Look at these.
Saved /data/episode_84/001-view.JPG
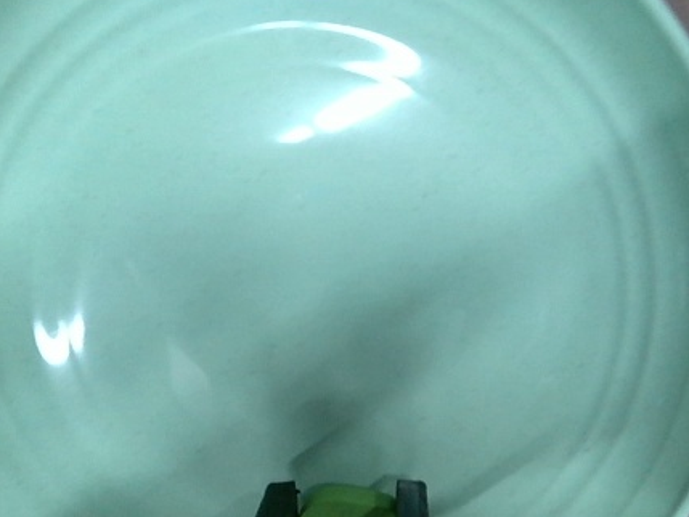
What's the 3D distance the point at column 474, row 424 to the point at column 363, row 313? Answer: About 4 cm
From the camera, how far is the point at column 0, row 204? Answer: About 15 cm
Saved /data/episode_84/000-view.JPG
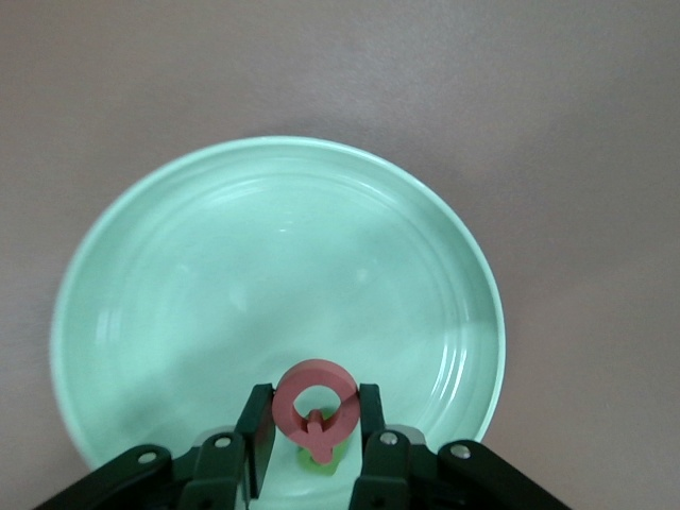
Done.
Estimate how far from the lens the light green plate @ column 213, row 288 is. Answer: About 20 cm
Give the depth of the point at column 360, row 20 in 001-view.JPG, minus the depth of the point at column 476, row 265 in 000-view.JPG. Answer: -4 cm
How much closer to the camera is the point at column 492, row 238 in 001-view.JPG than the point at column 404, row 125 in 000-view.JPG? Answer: 4 cm
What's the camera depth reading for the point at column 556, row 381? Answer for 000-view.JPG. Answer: About 22 cm
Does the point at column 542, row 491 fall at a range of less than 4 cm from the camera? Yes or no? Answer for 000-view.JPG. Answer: No
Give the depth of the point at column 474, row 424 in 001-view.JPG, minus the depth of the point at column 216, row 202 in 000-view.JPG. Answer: -3 cm
